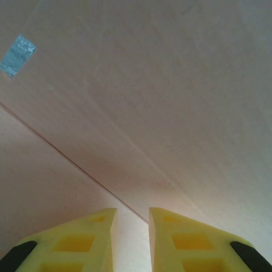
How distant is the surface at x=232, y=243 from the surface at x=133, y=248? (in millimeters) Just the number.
65

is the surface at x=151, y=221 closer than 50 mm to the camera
no

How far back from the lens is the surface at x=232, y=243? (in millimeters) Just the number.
62

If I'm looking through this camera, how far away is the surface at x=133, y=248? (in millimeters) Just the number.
114

